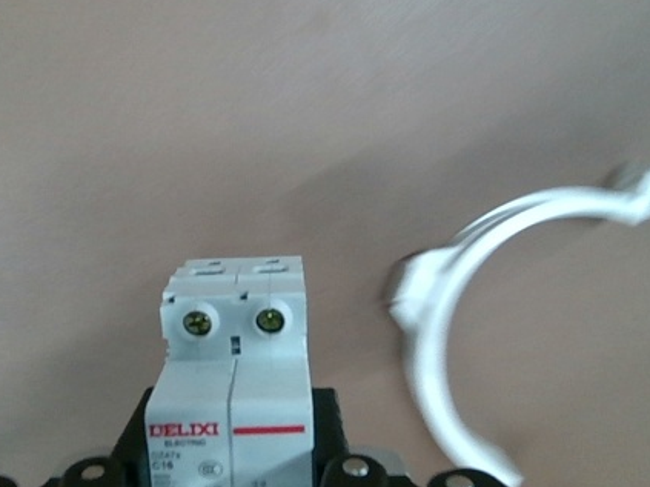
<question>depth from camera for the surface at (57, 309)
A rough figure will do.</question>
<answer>9 inches, roughly.</answer>
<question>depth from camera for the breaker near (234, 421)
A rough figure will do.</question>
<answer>5 inches, roughly.</answer>
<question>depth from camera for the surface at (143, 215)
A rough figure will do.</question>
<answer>9 inches, roughly.</answer>
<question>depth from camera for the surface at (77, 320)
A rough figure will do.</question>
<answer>9 inches, roughly.</answer>
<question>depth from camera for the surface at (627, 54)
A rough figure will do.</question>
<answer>9 inches, roughly.</answer>
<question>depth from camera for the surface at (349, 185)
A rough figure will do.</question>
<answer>9 inches, roughly.</answer>
